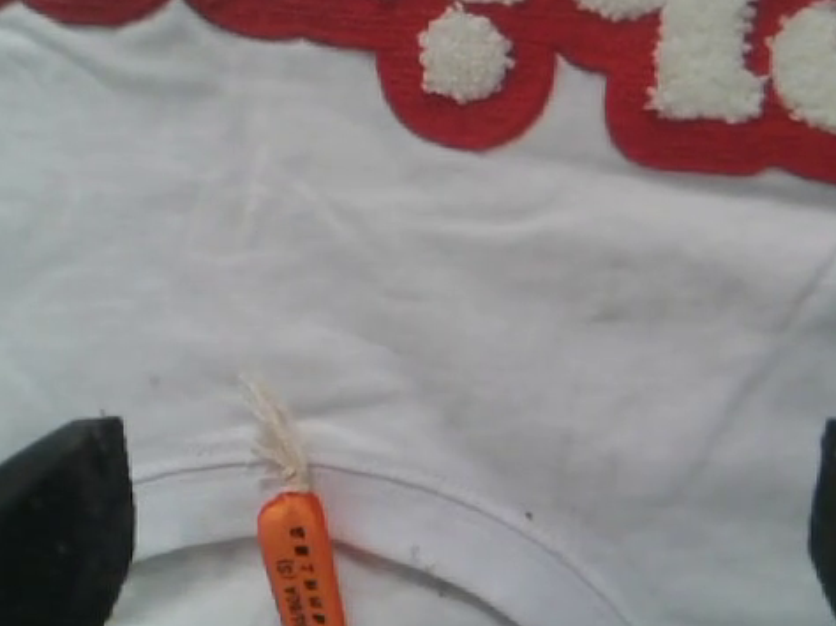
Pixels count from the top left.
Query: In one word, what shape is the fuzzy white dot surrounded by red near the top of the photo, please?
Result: Round
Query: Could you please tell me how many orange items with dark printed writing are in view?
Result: There is one orange item with dark printed writing in view.
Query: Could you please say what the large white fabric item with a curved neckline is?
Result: It appears to be a white shirt.
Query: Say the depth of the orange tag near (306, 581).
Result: 19.2 cm
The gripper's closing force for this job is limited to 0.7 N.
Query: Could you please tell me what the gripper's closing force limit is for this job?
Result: The gripper's closing force limit is 0.7 N.
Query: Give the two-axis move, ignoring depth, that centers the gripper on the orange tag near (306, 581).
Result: left 3.8 cm / down 6.3 cm
